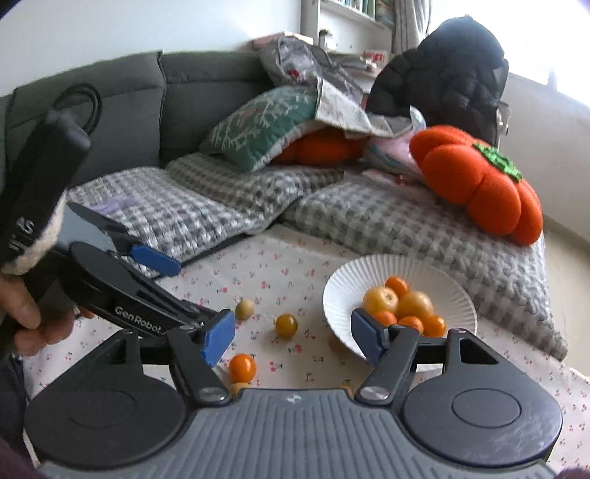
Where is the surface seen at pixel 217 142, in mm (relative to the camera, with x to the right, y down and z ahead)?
(-206, -295, 693)

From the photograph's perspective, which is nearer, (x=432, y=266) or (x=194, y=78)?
(x=432, y=266)

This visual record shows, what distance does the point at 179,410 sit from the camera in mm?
48

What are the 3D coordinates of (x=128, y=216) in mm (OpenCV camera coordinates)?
(-317, -66, 458)

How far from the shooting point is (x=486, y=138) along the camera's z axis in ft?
2.498

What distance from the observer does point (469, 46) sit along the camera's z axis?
2.685ft

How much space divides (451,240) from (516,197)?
0.558 ft

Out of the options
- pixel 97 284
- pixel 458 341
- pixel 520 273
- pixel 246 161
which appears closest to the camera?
pixel 458 341

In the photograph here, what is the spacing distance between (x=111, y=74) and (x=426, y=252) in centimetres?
100.6

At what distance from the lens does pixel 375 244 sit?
1.519 feet

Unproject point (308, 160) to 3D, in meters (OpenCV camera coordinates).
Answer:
(0.040, -0.237, 0.693)

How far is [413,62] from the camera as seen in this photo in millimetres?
981

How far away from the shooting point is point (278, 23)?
1138 millimetres

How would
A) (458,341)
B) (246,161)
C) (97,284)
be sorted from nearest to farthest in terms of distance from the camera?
(458,341), (97,284), (246,161)

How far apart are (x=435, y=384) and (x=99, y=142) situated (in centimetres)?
92.3

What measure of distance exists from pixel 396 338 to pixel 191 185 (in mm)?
729

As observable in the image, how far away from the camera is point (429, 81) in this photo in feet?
3.106

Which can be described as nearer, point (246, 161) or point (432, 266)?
point (432, 266)

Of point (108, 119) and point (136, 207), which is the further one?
point (108, 119)

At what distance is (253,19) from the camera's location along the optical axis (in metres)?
1.034

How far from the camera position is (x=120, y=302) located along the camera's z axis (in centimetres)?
11.4

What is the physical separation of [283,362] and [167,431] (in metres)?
0.282

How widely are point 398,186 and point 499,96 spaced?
96.0 centimetres
